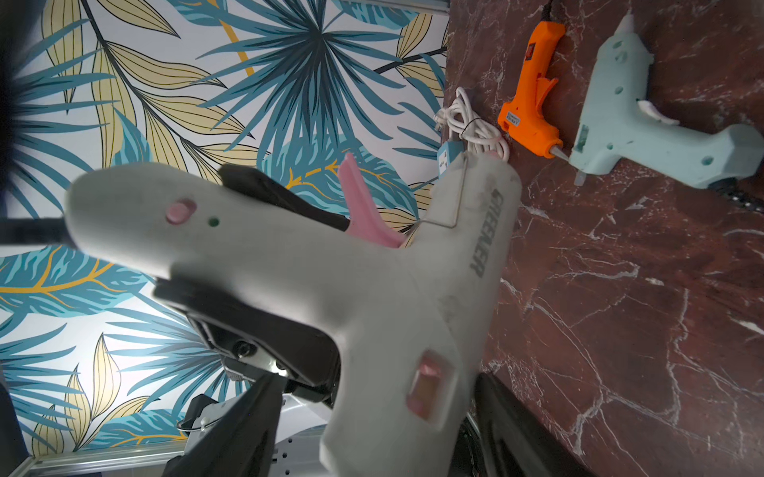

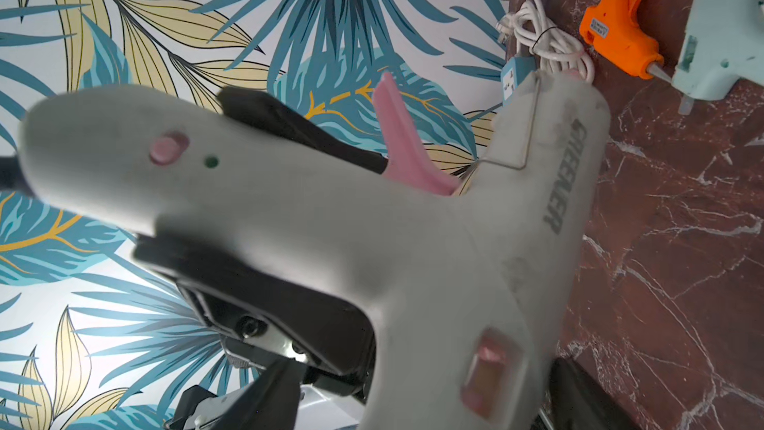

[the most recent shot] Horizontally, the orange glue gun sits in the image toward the right.
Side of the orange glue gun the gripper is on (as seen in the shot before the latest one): left
